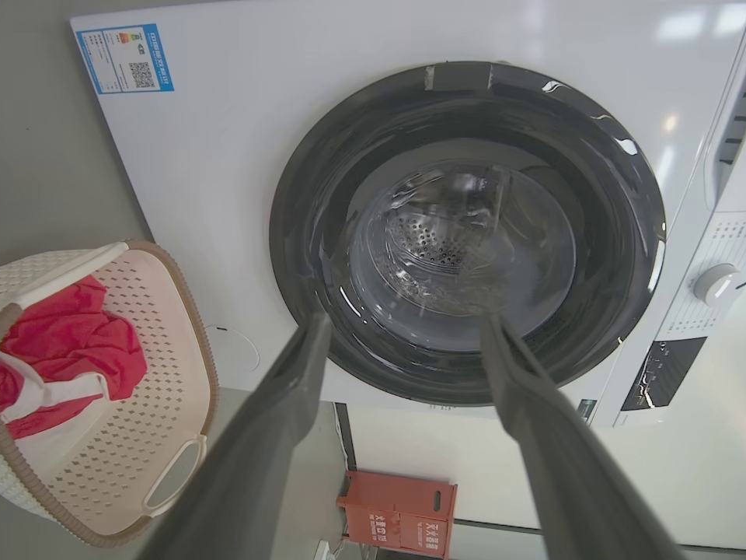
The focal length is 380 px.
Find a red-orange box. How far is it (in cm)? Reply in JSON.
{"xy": [399, 508], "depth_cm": 152.6}
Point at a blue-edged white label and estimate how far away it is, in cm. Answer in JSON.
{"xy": [122, 49], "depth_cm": 41.1}
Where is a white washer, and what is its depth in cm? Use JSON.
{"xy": [222, 76], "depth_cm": 40.8}
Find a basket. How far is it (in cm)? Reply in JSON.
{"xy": [81, 475], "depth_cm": 40.1}
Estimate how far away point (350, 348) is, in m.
0.574
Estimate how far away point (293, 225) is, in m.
0.469
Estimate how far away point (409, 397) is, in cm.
60.9
